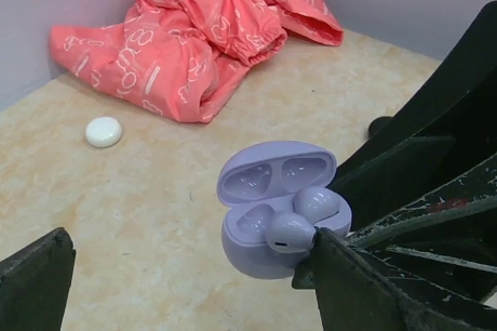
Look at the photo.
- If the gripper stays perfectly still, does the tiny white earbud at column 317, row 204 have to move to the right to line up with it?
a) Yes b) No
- b
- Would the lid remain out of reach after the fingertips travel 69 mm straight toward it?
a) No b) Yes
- a
